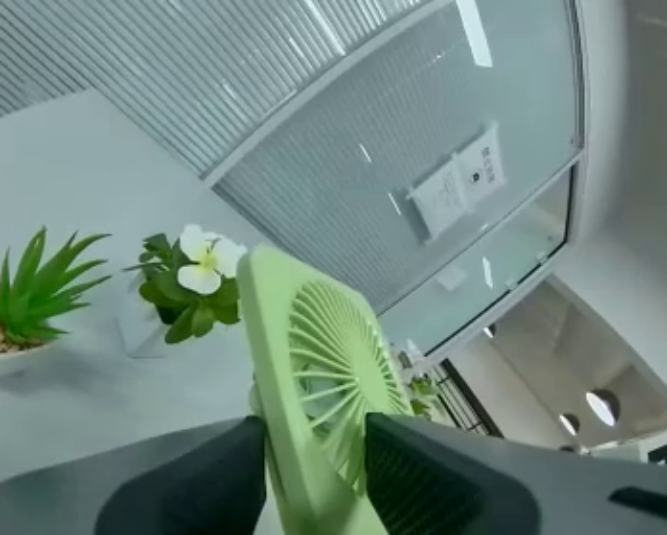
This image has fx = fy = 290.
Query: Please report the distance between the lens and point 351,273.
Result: Roughly 1.263 meters.
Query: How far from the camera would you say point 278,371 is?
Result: Maybe 0.093 meters.
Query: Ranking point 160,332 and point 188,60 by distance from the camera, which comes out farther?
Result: point 188,60
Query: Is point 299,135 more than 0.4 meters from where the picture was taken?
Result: yep
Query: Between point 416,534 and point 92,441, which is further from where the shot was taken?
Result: Point 92,441 is the farther one.
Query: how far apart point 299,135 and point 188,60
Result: roughly 0.366 meters
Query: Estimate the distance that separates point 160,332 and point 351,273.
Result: Around 1.071 meters, point to point.
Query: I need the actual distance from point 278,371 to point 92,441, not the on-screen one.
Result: It's about 0.191 meters.
